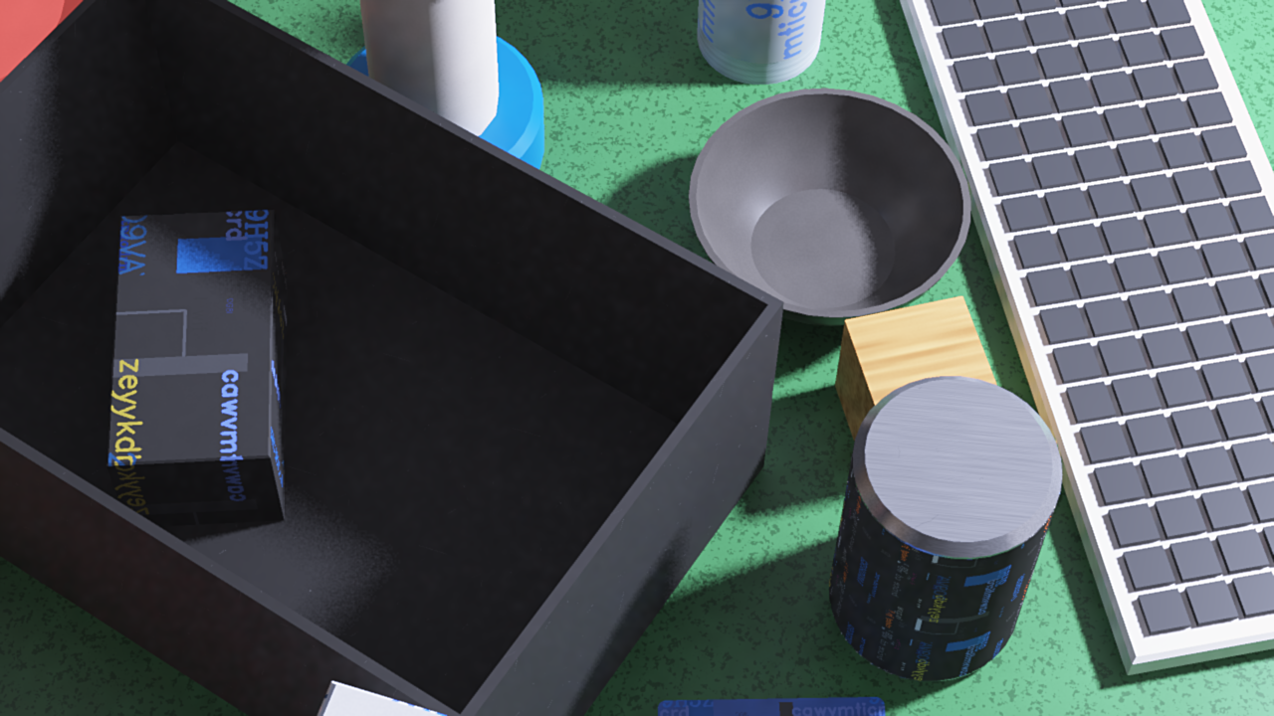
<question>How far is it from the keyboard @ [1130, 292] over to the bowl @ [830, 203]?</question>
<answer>0.132 m</answer>
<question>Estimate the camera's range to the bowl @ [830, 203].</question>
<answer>1.054 m</answer>
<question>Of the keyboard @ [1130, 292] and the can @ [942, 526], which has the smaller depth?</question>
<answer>The can</answer>
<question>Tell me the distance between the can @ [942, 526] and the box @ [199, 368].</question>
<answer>0.295 m</answer>
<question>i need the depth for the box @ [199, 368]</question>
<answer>0.946 m</answer>
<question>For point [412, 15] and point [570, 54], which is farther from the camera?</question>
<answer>Point [570, 54]</answer>
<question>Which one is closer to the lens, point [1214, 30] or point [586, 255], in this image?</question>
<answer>Point [586, 255]</answer>
